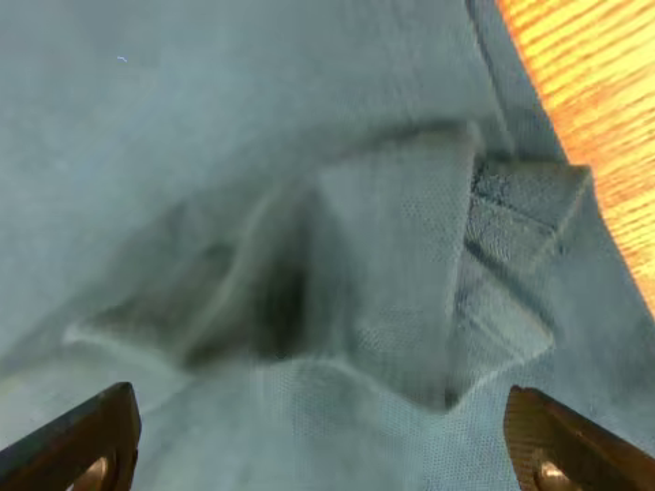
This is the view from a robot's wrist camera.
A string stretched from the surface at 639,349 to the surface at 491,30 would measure 3.9 inches.
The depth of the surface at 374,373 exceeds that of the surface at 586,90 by 0.9 inches.
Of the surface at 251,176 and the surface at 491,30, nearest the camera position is the surface at 491,30.
